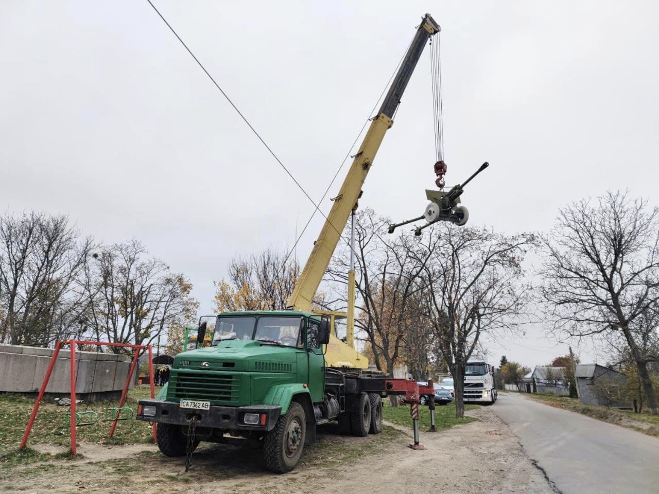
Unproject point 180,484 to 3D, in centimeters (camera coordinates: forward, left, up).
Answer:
(539, 192, -306)

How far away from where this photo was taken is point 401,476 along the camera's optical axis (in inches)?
256

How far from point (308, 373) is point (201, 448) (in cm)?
250

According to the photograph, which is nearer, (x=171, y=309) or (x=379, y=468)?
(x=379, y=468)

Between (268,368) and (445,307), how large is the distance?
1283cm

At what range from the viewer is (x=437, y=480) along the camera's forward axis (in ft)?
20.8

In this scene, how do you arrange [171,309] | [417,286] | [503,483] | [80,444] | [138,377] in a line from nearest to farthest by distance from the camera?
1. [503,483]
2. [80,444]
3. [417,286]
4. [138,377]
5. [171,309]

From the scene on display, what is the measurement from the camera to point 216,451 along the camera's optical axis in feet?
25.5

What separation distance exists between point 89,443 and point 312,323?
4.64 metres

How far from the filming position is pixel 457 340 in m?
17.2

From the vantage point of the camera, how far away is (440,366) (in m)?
33.6

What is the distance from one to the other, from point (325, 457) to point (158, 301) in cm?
3250

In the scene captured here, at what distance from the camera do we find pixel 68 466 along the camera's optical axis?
5980 millimetres

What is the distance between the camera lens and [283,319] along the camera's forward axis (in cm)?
782

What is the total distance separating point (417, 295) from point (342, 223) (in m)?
11.9

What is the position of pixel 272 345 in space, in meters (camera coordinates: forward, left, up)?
(7.39, 1.01, -1.74)

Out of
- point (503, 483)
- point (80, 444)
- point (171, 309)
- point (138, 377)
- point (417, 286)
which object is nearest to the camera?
point (503, 483)

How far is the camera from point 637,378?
23.3 meters

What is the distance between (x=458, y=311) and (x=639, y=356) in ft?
35.6

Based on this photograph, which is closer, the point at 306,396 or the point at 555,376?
the point at 306,396

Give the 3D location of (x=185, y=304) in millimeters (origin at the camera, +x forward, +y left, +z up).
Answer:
(38938, 13427, -5337)

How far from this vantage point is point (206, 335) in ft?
32.2
